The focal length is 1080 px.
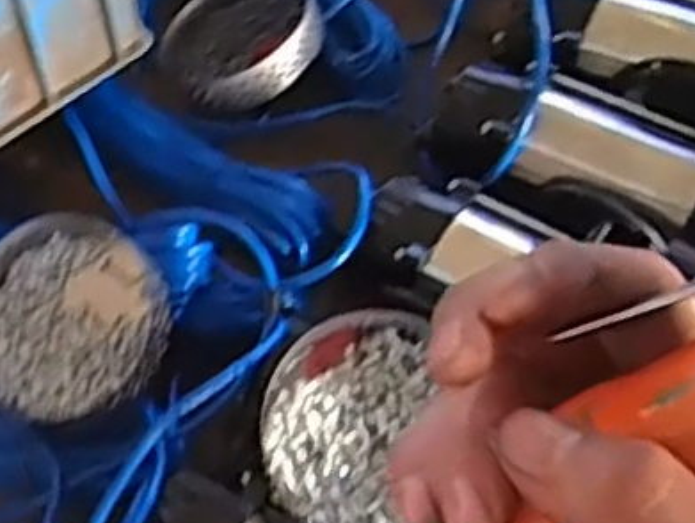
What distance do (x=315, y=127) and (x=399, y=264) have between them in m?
0.201

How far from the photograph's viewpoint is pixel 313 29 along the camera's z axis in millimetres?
872

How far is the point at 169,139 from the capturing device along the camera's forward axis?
33.62 inches

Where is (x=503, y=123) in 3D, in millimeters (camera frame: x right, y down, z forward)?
(112, -99, 798)

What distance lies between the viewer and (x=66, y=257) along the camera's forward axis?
0.745 m

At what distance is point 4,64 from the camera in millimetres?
760

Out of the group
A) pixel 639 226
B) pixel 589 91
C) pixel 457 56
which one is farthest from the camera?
pixel 457 56

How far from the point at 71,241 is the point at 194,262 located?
0.088 metres

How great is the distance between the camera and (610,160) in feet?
2.560

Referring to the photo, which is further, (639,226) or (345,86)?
(345,86)

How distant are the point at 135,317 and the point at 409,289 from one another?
0.610 ft

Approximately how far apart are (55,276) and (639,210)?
0.399m

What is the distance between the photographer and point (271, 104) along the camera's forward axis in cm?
91.1

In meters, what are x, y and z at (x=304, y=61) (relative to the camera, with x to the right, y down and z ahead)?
(-0.034, -0.158, 0.862)

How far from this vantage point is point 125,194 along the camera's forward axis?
83.7 centimetres

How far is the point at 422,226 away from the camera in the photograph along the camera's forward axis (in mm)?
759

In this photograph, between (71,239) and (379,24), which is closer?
(71,239)

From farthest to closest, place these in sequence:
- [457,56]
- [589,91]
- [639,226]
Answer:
[457,56] → [589,91] → [639,226]

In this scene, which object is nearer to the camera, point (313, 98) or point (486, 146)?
point (486, 146)

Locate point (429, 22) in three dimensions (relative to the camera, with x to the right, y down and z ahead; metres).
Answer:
(0.068, -0.203, 0.933)

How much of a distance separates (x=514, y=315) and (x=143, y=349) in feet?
1.685

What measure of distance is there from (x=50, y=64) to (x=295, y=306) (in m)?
0.255

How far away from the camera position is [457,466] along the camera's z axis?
24.3cm
